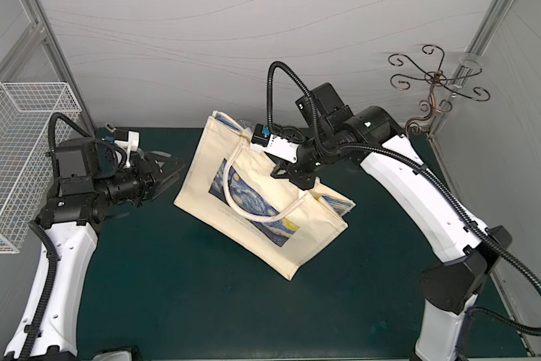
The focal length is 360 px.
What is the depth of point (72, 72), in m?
1.09
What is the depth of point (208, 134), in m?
0.79
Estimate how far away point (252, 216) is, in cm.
81.2
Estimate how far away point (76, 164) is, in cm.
57.2
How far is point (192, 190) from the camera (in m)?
0.92
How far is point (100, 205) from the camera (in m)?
0.56
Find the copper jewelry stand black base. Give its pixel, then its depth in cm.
(438, 77), 91.0 cm
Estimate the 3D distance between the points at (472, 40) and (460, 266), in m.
0.82
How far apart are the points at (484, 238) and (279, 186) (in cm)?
38.1
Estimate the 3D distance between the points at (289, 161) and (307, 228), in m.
0.18
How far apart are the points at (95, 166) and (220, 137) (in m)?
0.27
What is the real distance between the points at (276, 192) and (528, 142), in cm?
62.9
